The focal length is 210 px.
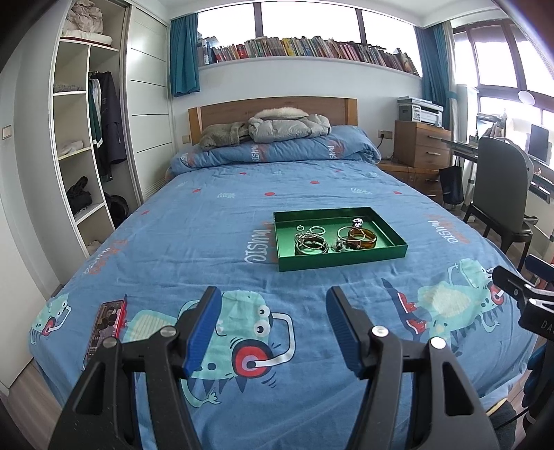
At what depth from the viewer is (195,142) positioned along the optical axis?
1781mm

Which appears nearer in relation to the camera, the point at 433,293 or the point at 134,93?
the point at 433,293

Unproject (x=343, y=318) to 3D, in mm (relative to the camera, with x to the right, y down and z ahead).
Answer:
(30, 37, 84)

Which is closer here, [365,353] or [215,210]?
[365,353]

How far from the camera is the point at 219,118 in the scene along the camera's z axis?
5.569 feet

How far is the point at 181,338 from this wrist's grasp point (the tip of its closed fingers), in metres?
0.07

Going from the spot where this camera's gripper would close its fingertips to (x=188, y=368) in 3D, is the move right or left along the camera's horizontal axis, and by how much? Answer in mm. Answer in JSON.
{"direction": "left", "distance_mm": 30}

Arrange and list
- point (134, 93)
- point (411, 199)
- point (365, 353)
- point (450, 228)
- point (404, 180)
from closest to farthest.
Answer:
1. point (365, 353)
2. point (450, 228)
3. point (411, 199)
4. point (134, 93)
5. point (404, 180)

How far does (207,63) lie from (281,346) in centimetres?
220.1

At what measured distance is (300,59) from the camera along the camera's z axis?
1.46 meters

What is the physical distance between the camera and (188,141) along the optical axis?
184.7 centimetres

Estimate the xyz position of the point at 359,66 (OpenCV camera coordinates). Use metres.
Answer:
(0.819, -1.609, 1.455)

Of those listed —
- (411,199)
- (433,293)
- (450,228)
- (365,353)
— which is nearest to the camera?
(365,353)

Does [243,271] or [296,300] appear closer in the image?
[296,300]

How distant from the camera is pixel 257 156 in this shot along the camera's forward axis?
1388mm

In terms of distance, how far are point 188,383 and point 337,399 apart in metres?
0.21

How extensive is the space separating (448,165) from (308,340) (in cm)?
224.5

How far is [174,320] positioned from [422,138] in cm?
211.4

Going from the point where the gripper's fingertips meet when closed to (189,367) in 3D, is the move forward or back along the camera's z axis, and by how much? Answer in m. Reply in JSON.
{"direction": "back", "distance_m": 0.069}

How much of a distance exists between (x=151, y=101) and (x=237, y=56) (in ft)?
2.90

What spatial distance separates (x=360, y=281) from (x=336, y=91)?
1915 millimetres

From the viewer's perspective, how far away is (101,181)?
1.03m

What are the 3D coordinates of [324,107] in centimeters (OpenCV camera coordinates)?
(45.8, -113.8, 164.0)

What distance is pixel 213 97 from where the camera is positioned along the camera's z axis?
163.6cm

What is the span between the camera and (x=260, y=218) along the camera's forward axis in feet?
2.12

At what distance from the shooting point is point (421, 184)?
1608mm

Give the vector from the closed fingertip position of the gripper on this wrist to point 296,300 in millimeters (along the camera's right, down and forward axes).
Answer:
(39, 84, 233)
